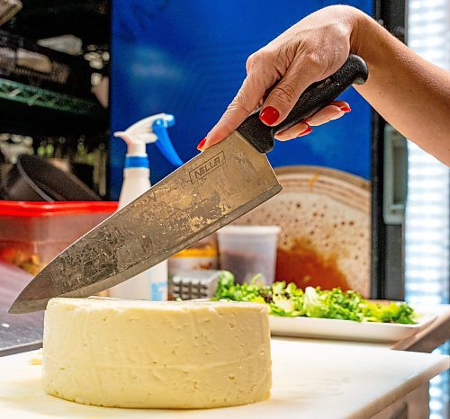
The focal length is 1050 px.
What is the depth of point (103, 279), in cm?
102.0
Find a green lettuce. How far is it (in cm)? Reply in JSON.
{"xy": [312, 301], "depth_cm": 130.0}
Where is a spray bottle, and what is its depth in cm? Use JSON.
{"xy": [136, 189], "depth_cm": 136.2}
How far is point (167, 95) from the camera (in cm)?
183.8
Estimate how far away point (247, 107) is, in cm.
102.3
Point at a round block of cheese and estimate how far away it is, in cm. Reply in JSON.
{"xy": [156, 353], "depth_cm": 94.0}
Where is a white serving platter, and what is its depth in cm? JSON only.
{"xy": [347, 329], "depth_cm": 125.0}
